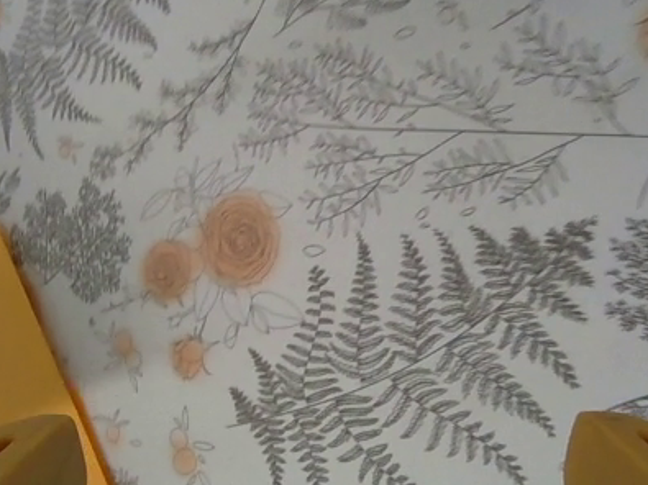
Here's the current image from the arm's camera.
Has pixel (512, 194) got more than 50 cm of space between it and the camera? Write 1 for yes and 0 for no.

0

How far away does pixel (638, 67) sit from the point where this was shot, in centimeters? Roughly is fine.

20 cm

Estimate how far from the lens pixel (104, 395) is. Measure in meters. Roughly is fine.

0.31 m

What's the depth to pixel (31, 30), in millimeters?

336 mm

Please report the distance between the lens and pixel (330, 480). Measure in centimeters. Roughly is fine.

25 cm

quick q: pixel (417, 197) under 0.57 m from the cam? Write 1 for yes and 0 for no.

1

